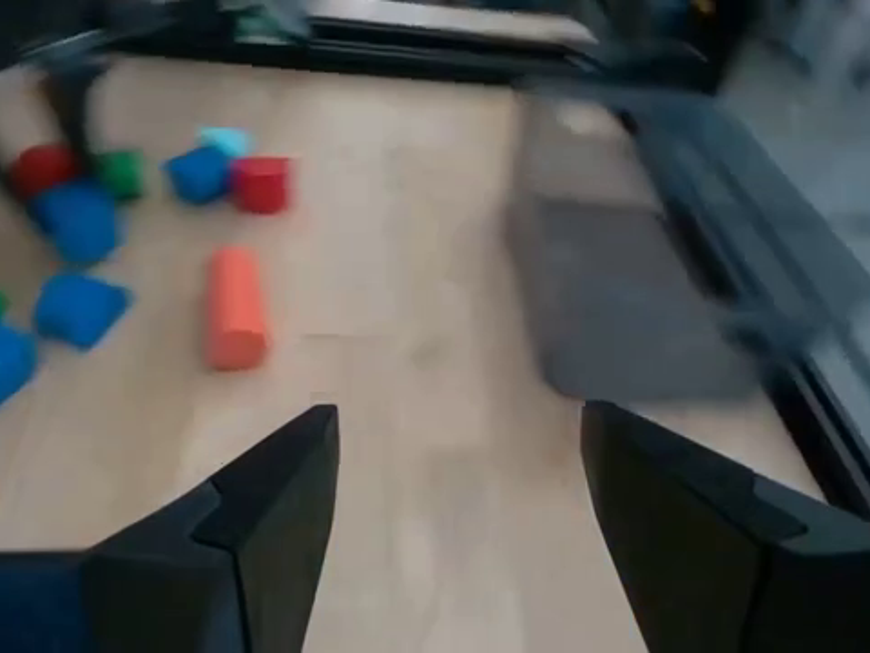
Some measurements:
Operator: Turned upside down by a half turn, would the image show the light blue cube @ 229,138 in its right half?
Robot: yes
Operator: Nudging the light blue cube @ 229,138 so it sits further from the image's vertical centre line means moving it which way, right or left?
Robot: left
